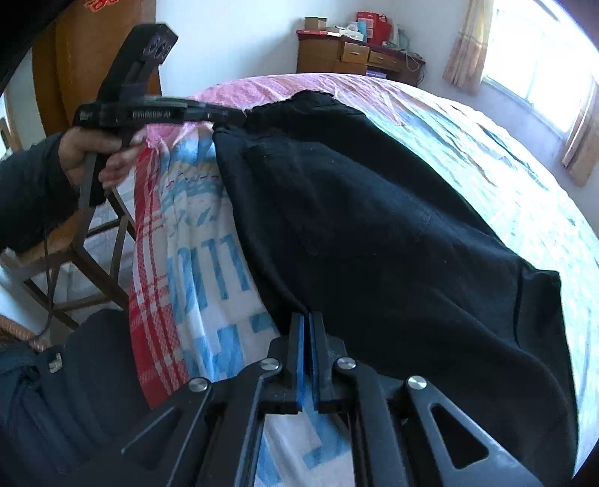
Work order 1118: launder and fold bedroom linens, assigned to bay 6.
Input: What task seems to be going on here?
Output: Someone seems to be using two grippers to spread out or fold a black garment on a bed.
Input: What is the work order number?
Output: The work order number is 1118.
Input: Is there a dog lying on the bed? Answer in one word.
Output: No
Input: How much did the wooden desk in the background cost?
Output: I can't tell what the desk cost from a photo.
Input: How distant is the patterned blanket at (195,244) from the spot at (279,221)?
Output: 6.3 centimeters
